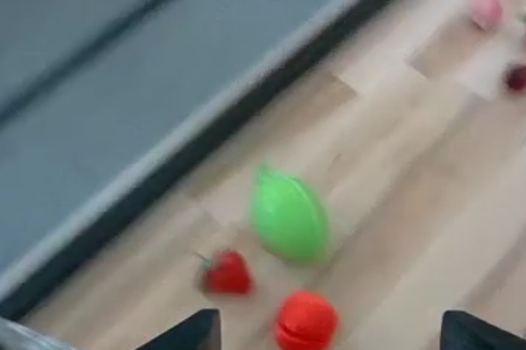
Suppose the strawberry @ <227, 279> was the goal and the gripper had been traveling to the right as the camera sees it. Has it overshot or stopped short? Answer: overshot
Someone behind the camera is looking at the pink ball @ <485, 5>. Which way should they turn their head to see the strawberry @ <227, 279>, left or right? Answer: left
If this image were rotated a full 360 degrees, on which side of the orange ball @ <306, 322> would the pink ball @ <485, 5> be, right or left? Answer: right
